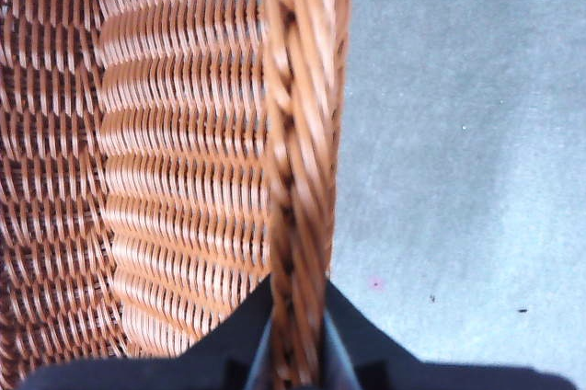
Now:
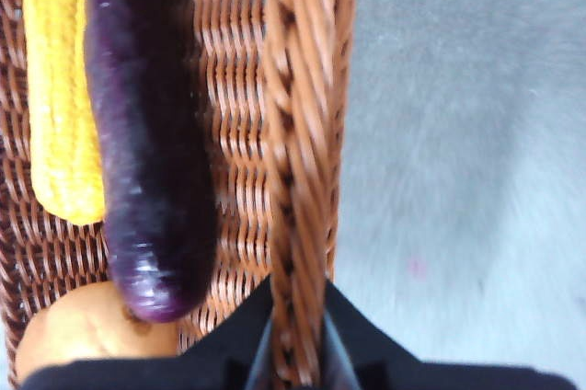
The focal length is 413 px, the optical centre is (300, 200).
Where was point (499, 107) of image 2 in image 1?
[436, 142]
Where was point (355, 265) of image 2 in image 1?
hidden
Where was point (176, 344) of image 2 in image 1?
hidden
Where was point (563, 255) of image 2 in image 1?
[501, 269]
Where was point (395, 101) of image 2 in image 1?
[349, 139]
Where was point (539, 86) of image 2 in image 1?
[469, 123]
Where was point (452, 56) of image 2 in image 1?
[395, 100]
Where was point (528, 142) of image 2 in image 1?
[463, 171]
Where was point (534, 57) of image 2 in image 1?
[463, 99]
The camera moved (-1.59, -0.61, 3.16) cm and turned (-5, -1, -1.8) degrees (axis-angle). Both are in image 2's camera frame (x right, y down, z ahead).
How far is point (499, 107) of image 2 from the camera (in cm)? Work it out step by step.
Same point in image 1: (436, 142)
Lens distortion: small
With the camera's turn undone = (436, 142) rotated by (5, 1, 1.8) degrees = (449, 109)
Disparity in x = 449 − 499 = -50 px
Pixels from centre = 449 − 300 = 149 px
Depth = (focal length × move right − pixels from centre × move ahead) ÷ disparity = (413 × (-1.59) − 149 × 3.16) ÷ (-50) = (-656.67 − 470.84) ÷ (-50) = -1127.51 ÷ (-50) = 22.6 cm
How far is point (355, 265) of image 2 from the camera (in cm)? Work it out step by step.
Same point in image 1: hidden, so can't triangulate
Estimated depth ≈ 26.9 cm
